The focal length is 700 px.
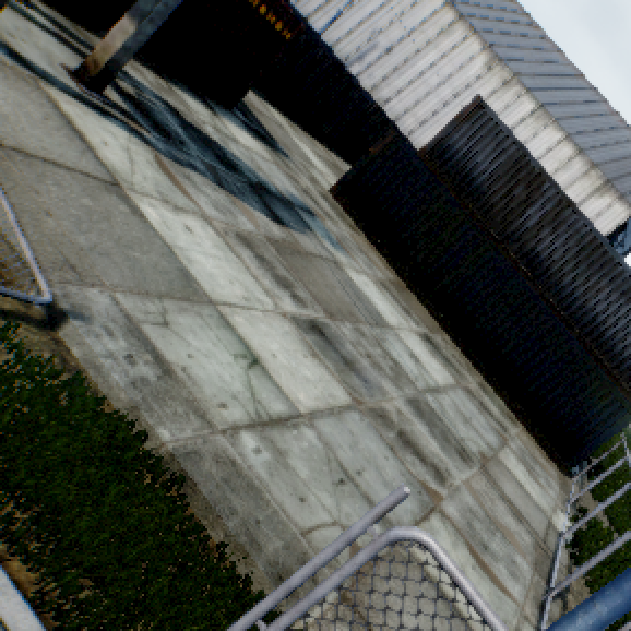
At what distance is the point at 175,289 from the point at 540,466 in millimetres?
13480

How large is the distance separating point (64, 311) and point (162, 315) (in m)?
1.50

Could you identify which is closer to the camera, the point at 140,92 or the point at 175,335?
the point at 175,335

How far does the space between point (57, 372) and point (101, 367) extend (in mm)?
499

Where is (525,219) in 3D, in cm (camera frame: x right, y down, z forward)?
(748, -334, 2421)

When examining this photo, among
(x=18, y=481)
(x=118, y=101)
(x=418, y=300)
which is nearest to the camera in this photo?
(x=18, y=481)

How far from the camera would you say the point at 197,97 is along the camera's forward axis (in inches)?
734

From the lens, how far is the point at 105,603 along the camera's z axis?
4.56m

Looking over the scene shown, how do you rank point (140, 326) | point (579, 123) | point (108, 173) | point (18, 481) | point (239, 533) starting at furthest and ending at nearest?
1. point (579, 123)
2. point (108, 173)
3. point (140, 326)
4. point (239, 533)
5. point (18, 481)

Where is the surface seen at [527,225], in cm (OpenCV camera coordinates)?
(755, -311, 2416)

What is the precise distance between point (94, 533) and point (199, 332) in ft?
12.3

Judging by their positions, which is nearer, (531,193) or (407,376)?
(407,376)

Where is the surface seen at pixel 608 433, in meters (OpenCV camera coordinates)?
(9.11, 3.66, 20.24)

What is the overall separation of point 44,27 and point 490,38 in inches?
1772

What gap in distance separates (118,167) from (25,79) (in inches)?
58.4

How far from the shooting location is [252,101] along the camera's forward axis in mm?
25536

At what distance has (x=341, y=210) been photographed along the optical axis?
23.8m

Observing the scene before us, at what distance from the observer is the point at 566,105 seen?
51.4 m

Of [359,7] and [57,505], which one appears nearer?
[57,505]

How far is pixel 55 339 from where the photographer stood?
6.70 meters

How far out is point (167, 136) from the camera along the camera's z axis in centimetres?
1378

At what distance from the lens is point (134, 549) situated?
5.25 m

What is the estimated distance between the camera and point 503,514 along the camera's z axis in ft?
41.1
